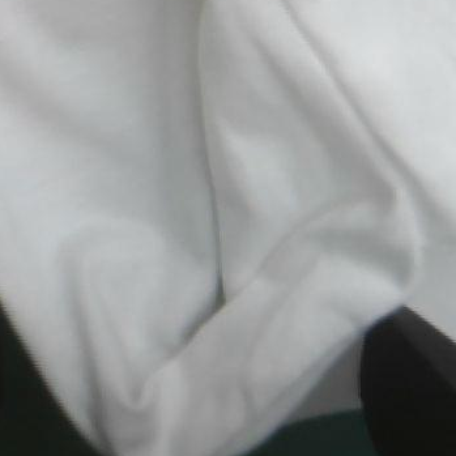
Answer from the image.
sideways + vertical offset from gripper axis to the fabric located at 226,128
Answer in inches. Right: 0.3 inches and up: 1.6 inches.
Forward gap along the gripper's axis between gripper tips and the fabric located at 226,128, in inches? 0.3 inches.
